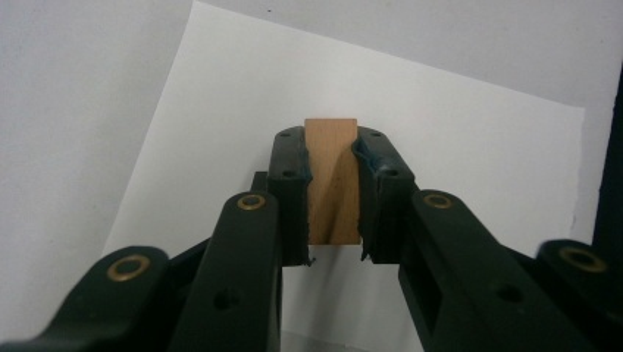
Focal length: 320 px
In this picture, how far from the camera is the point at 428,225, in centimetres? Use a full sentence. -> The z-distance from the camera to the point at 428,225 is 6.8 centimeters.
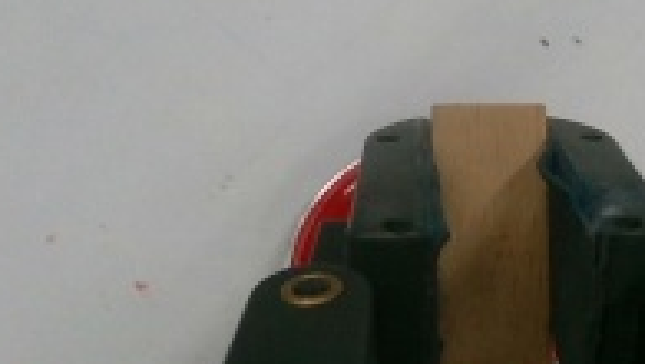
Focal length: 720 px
In this picture, how far from the camera is the point at 474,210, in centimetres? Use a full sentence. -> The z-distance from the camera to the point at 474,210 is 9.4 centimeters.
